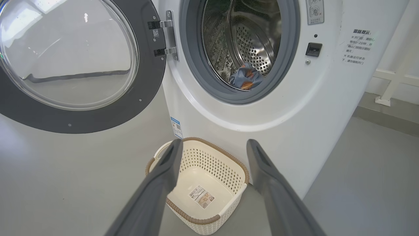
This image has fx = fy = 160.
**Where along the depth axis is the steel drum at (249, 39), counting from the camera?
1. 113.4 cm
2. 67.0 cm**
2.

**Depth of the point at (331, 217) from the viewer?
1. 45.0 cm
2. 24.3 cm**
1.

**So how far away from us is the hinge at (168, 35) in this picture?
1. 46.4 cm
2. 32.7 cm**
1.

**I'm trying to figure out how much farther back the point at (86, 167) is than the clothes at (245, 76). Any idea?
1. 14.8 cm
2. 25.9 cm**
1.

